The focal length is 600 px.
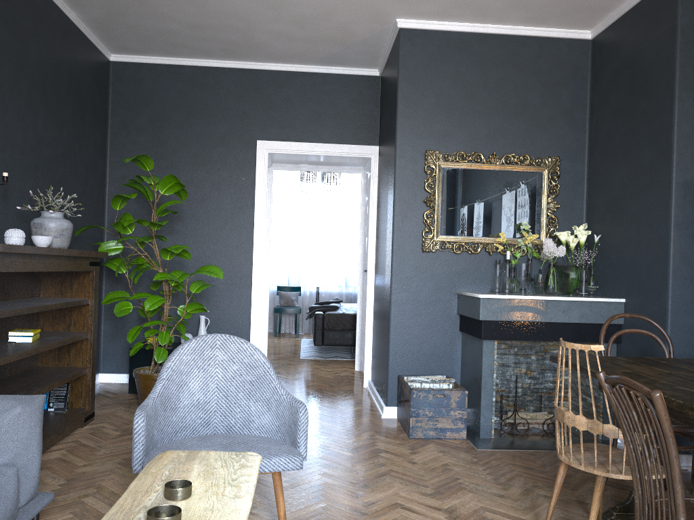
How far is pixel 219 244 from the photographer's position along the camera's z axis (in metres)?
5.58

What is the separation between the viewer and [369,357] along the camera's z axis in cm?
564

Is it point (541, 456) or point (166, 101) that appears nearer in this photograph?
point (541, 456)

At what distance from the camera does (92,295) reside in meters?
4.09

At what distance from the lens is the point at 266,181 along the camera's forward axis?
5601 millimetres

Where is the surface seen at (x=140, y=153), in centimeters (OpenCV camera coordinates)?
(-190, -107, 553)

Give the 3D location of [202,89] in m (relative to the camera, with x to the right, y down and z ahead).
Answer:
(-1.33, -1.67, 5.57)

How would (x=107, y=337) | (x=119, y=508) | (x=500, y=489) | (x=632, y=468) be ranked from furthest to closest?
1. (x=107, y=337)
2. (x=500, y=489)
3. (x=632, y=468)
4. (x=119, y=508)

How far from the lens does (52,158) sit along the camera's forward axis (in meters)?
4.35

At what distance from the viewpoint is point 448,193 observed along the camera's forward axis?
4.55 m

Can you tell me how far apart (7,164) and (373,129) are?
3.14m

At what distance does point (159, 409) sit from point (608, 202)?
3422 mm

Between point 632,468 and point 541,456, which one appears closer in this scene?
point 632,468

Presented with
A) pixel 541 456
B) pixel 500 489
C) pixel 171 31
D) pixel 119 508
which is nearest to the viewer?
pixel 119 508

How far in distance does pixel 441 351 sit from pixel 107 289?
3.10 metres

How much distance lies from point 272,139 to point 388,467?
336 centimetres

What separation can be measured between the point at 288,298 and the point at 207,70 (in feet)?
15.9

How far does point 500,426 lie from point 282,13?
340 centimetres

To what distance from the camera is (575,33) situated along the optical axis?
4.62 meters

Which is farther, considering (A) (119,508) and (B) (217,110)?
(B) (217,110)

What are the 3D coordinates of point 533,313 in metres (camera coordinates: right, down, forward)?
(1.24, 0.29, 4.00)

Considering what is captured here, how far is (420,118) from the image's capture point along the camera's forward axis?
4556 mm

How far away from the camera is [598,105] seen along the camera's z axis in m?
4.51
